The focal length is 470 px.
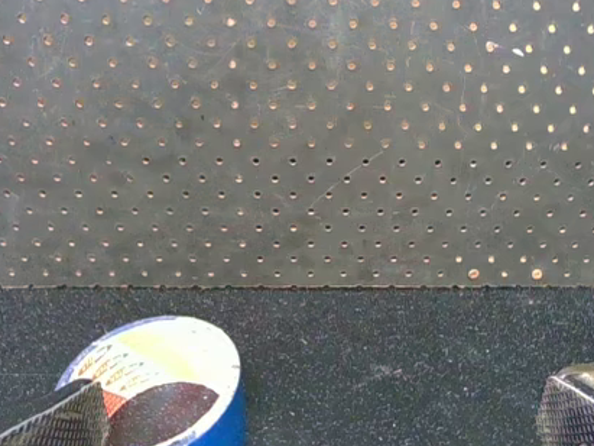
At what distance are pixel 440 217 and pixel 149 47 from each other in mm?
229

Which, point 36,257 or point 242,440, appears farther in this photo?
point 36,257

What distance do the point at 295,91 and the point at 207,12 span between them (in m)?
0.071

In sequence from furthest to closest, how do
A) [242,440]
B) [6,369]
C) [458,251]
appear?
[458,251] > [6,369] > [242,440]

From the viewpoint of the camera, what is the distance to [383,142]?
32.5 cm

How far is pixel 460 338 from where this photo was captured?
0.319 m

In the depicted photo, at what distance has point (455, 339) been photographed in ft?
1.044

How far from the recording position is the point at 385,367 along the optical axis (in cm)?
29.8

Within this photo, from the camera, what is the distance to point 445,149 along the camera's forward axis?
0.325 meters

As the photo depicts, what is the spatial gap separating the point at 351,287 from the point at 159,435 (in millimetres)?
177

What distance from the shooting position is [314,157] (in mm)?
332

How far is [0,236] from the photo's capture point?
0.366 m

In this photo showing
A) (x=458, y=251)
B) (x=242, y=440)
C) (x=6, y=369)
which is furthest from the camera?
(x=458, y=251)

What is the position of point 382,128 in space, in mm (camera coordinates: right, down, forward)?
(58, -64, 321)

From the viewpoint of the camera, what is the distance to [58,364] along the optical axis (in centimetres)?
30.9

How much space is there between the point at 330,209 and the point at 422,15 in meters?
0.140

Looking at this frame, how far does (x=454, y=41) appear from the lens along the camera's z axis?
0.297 meters

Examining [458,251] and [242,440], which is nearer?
[242,440]

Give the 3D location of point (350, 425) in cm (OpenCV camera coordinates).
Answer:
(3.0, 11.4, 26.1)

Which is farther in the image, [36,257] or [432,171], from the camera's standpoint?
[36,257]

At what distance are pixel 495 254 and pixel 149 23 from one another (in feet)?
0.951

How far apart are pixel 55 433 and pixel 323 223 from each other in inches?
11.01

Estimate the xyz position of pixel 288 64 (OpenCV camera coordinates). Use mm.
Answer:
(-5, -101, 308)
